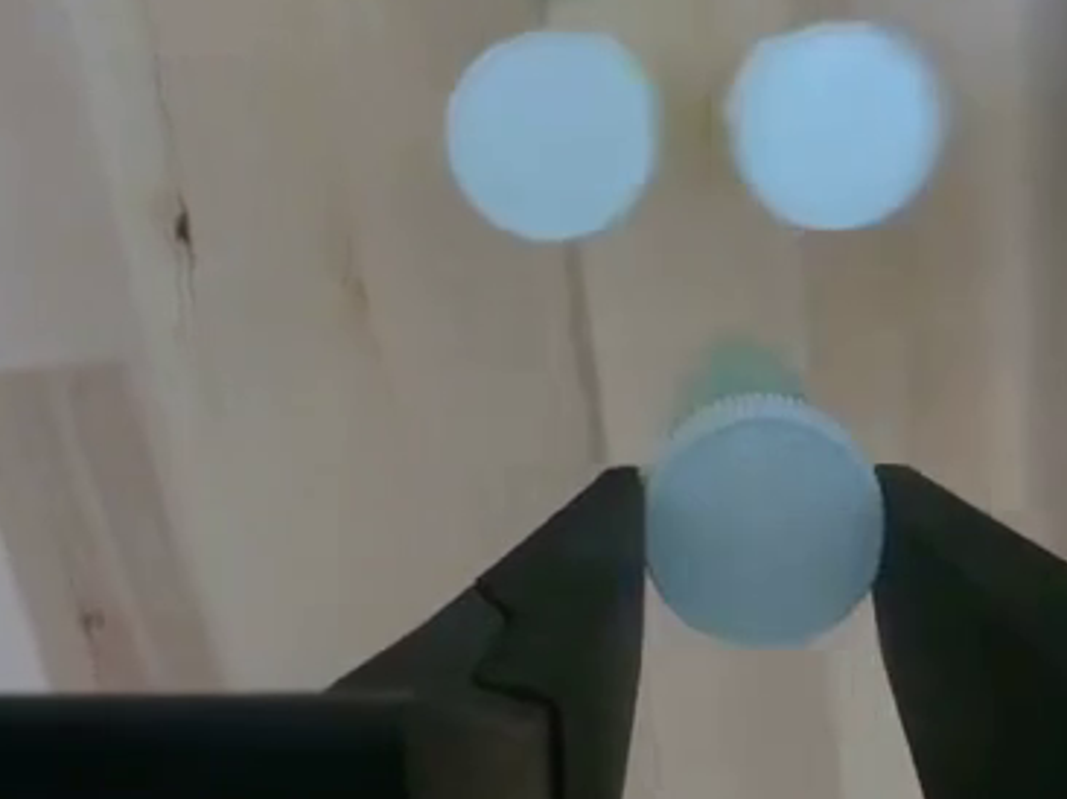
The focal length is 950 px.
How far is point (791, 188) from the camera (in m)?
0.12
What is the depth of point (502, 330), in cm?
19.2
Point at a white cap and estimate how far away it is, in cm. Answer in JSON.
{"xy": [835, 100], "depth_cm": 12.2}
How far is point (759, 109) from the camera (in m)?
0.12
